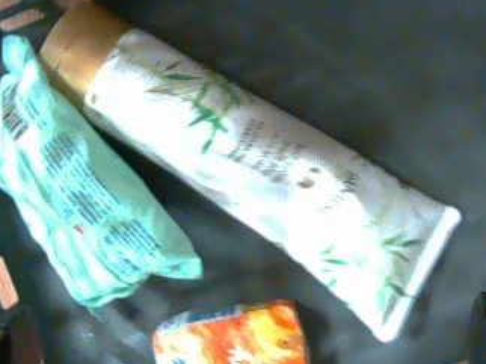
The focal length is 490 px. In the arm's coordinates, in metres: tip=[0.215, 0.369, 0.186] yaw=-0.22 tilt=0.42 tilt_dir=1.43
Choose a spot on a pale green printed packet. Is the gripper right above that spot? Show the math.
Pale green printed packet: at (107, 234)
Going straight down, the gripper lands at: (249, 220)
Offset right in the picture ≈ -0.061 m
Offset up in the picture ≈ -0.003 m
Picture right, in the arm's axes = (cos(yaw), sin(yaw)) = (cos(-0.22), sin(-0.22)) = (0.976, -0.218)
Picture up, in the arm's axes = (-sin(yaw), cos(yaw)) = (0.218, 0.976)
Move = offset right × picture right + offset up × picture up = -0.061 × (0.976, -0.218) + (-0.003) × (0.218, 0.976) = (-0.060, 0.010) m
Goal = tip + move = (0.215, 0.369) + (-0.060, 0.010) = (0.155, 0.379) m
Distance to move = √((-0.060)² + 0.010²) = 0.061 m
Lined up (within 0.02 m)? 0.061 ≥ 0.02, so no
